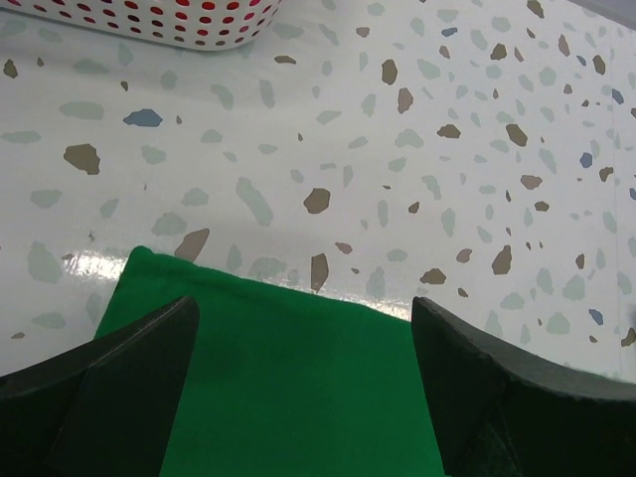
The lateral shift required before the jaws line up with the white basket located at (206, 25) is 5.2 centimetres left.
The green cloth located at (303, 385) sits 8.6 centimetres from the gripper's fingertips.
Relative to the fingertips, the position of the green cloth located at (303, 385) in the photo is lower.
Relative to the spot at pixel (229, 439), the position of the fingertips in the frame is higher.
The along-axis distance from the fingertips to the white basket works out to 13.4 centimetres.
